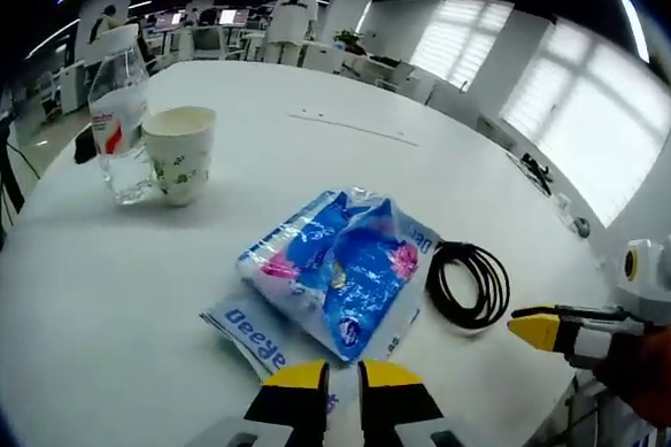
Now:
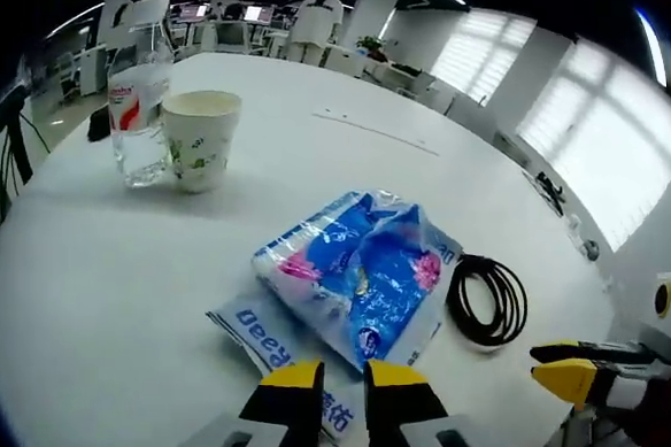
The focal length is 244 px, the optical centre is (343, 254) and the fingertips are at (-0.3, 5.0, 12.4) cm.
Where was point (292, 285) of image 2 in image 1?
[273, 284]
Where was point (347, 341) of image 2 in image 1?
[326, 331]
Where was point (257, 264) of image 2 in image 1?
[242, 268]
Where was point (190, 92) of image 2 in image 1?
[168, 110]
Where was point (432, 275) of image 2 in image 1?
[409, 264]
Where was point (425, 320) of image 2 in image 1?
[404, 307]
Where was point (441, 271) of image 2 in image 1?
[419, 260]
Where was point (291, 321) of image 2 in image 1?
[276, 316]
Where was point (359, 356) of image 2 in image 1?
[339, 345]
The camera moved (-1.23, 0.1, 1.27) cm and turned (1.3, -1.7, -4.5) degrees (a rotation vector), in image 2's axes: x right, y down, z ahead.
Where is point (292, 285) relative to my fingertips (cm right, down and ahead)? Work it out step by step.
In image 1: (273, 284)
Lens distortion: too large to triangulate
Depth by eye ≈ 13.9 cm
Right of the camera = (x - centre x) · depth / focal length = (292 - 343) · 13.9 / 244 = -2.9 cm
Down from the camera = (y - centre y) · depth / focal length = (285 - 254) · 13.9 / 244 = 1.8 cm
Offset = (right, down, depth) - fingertips = (-2.9, 1.8, 13.9) - (-0.3, 5.0, 12.4) = (-2.6, -3.2, 1.5) cm
Between the fingers? no
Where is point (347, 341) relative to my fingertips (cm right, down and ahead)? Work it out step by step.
In image 1: (326, 331)
Lens distortion: too large to triangulate
Depth by eye ≈ 13.6 cm
Right of the camera ≈ 0.2 cm
Down from the camera ≈ 5.1 cm
Offset = (right, down, depth) - fingertips = (0.2, 5.1, 13.6) - (-0.3, 5.0, 12.4) = (0.5, 0.1, 1.2) cm
Between the fingers? maybe
